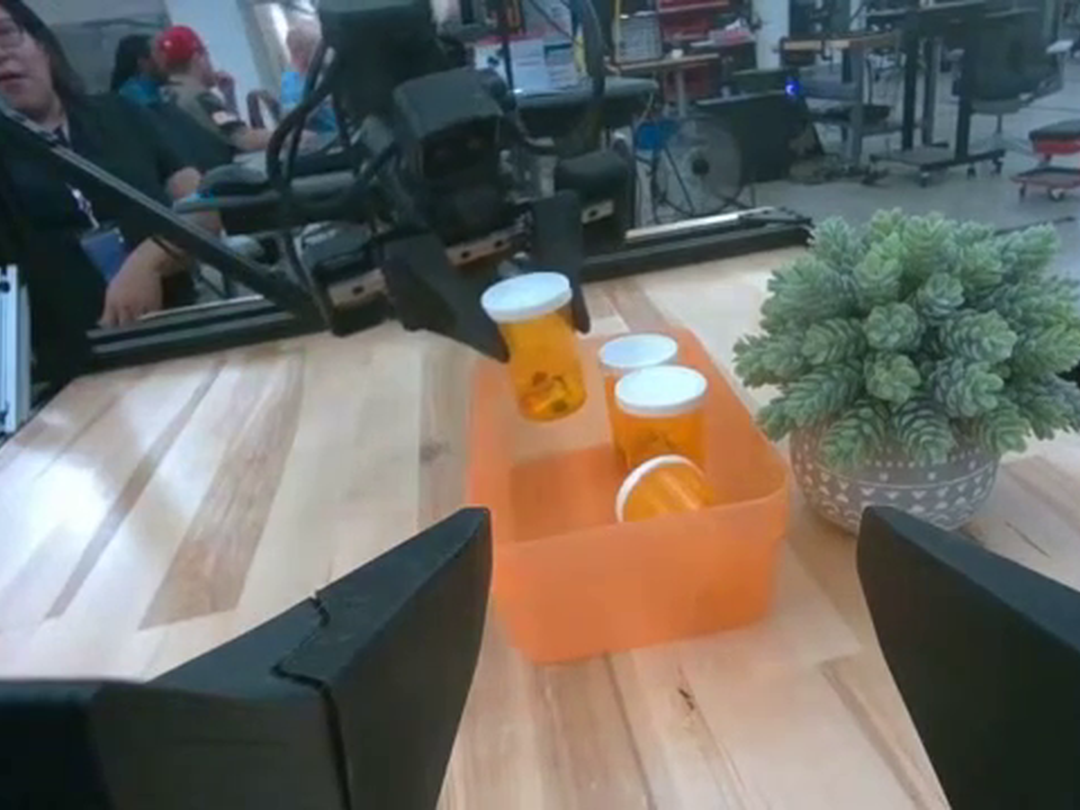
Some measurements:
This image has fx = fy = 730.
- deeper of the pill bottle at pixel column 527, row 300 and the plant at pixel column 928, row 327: The pill bottle.
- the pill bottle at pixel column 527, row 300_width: 0.035m.
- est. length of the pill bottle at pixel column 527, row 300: 0.074m.
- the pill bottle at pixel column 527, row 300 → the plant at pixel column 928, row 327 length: 0.179m.
